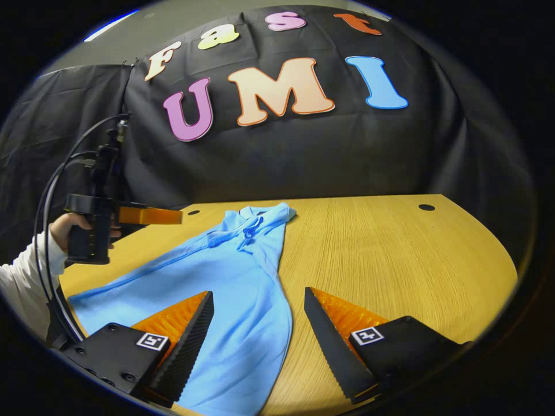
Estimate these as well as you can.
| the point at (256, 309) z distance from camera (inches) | 8 |
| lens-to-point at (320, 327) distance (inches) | 4 |
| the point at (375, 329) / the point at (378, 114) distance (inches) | 26 |
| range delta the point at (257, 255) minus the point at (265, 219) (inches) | -6 |
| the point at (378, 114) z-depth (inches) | 19 |
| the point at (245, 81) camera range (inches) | 21 |
